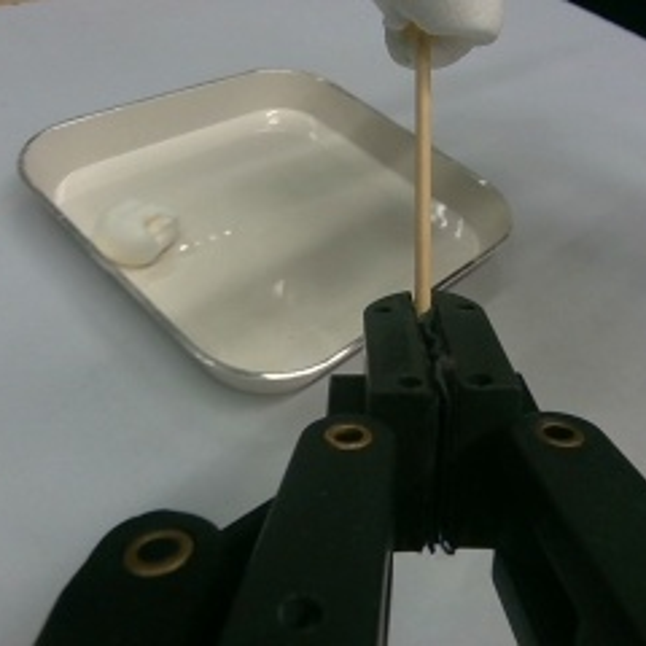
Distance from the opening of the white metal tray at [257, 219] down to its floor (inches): 0.6 in
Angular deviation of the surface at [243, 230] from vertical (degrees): 89°
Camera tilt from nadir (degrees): 41°
